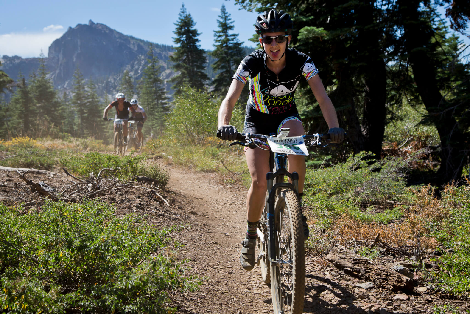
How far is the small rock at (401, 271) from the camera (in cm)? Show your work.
Endpoints: (391, 267), (413, 279)
Actual span ~ 25.0 cm
Span in the image = sqrt((413 - 391)**2 + (279 - 267)**2) = 25 px
Focal length ~ 290 px
Depth = focal length * actual span / span in the image = 290 * 25.0 / 25 = 290.0 cm
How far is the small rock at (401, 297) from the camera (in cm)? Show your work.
Endpoints: (393, 297), (409, 298)
Actual span ~ 14.6 cm
Span in the image = sqrt((409 - 393)**2 + (298 - 297)**2) = 16 px
Depth = focal length * actual span / span in the image = 290 * 14.6 / 16 = 264.6 cm
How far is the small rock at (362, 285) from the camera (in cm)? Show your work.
Endpoints: (353, 286), (373, 283)
Actual span ~ 19.4 cm
Span in the image = sqrt((373 - 353)**2 + (286 - 283)**2) = 20 px
Depth = focal length * actual span / span in the image = 290 * 19.4 / 20 = 281.3 cm
